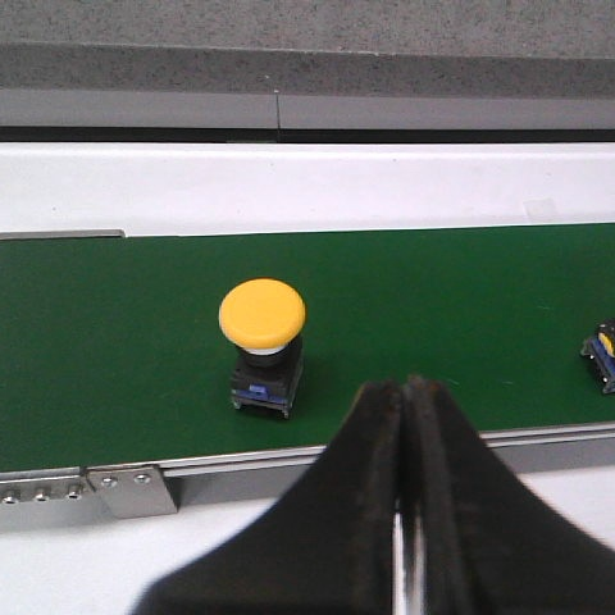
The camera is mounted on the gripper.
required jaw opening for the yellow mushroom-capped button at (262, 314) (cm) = 3.9
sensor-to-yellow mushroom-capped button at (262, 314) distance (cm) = 28.9
